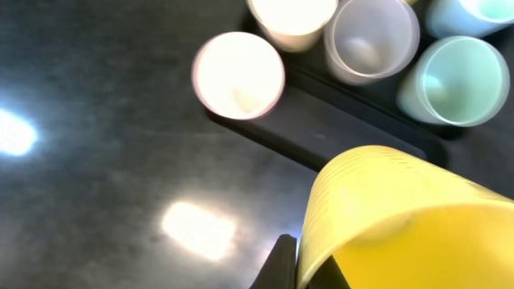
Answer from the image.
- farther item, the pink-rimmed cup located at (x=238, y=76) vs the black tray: The black tray
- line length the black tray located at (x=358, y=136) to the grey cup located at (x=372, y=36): 4.3 inches
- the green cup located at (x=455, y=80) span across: 3.3 inches
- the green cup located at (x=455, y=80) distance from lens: 11.9 inches
